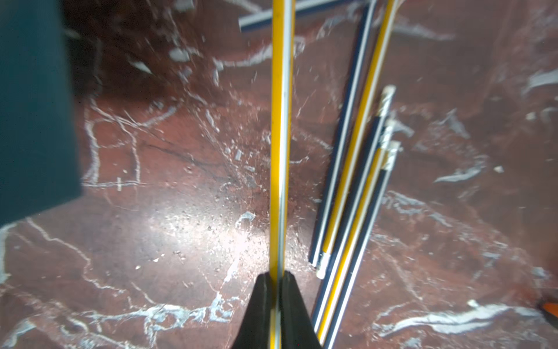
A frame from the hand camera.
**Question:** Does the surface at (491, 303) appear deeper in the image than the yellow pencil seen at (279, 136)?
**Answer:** Yes

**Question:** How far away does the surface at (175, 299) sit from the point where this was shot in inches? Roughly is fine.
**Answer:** Approximately 6 inches

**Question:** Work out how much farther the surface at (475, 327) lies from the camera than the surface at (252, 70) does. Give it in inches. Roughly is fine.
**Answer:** Approximately 1 inch

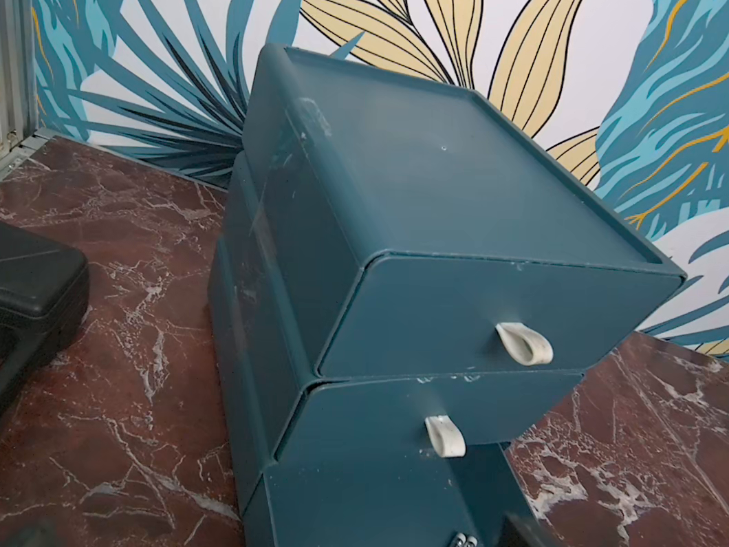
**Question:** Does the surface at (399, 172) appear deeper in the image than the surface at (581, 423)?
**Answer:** No

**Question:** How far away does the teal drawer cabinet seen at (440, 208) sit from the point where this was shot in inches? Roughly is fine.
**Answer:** Approximately 9 inches

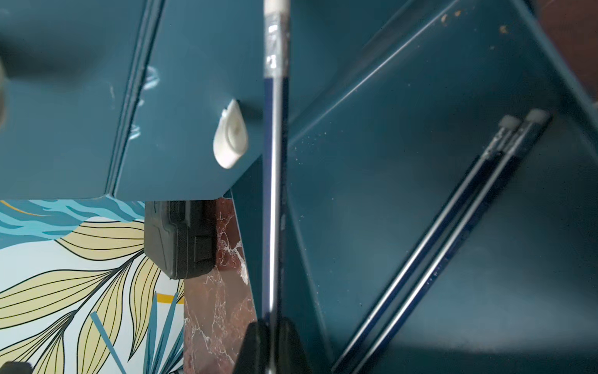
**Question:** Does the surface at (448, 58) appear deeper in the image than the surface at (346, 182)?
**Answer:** No

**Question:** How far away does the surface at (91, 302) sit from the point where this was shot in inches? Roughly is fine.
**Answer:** Approximately 17 inches

